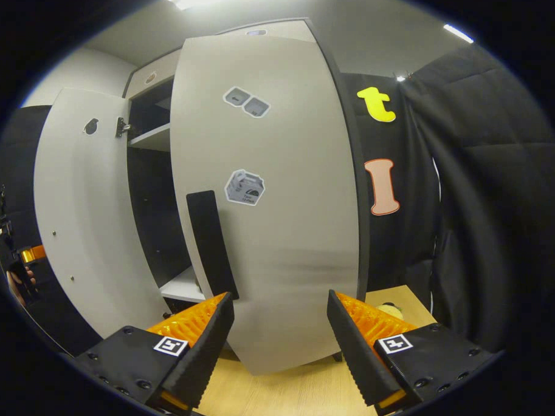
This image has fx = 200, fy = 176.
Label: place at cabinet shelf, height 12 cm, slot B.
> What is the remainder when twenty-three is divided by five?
The remainder is three.
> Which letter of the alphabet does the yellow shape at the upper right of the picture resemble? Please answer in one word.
T
> Say whether the surface at (229, 139) is located less than 60cm from the camera that shot this. (yes/no)
yes
> Which is the more distant of the surface at (254, 302) and the surface at (153, 101)?
surface at (153, 101)
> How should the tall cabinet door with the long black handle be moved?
Pull gently by the handle.
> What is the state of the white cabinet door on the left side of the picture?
Wide open.
> Which has the larger distance to the camera, the surface at (293, 341) or the white shelf at (181, 289)?
white shelf at (181, 289)
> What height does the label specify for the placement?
The label specifies a height of 12 cm.
> What's the spatial distance between the surface at (335, 192) and the white shelf at (181, 289)? In cm, please.
44.0
